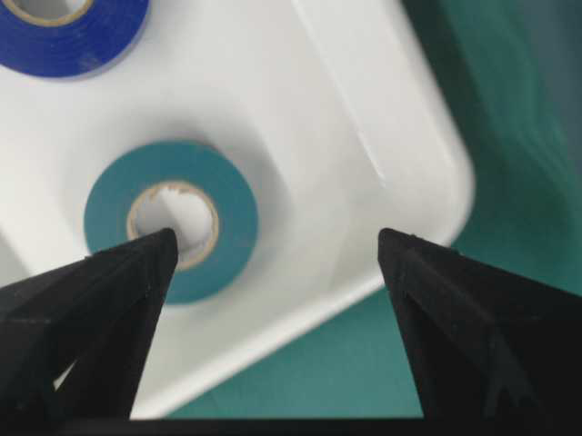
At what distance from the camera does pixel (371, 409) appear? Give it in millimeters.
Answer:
approximately 291 millimeters
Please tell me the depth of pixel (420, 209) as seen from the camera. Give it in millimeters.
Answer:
approximately 236 millimeters
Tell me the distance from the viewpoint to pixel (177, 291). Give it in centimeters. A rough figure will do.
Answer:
approximately 25 centimeters
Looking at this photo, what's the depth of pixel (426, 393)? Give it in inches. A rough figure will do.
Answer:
approximately 5 inches
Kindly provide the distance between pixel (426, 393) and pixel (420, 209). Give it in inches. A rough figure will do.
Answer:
approximately 5 inches
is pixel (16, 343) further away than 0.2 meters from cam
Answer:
no
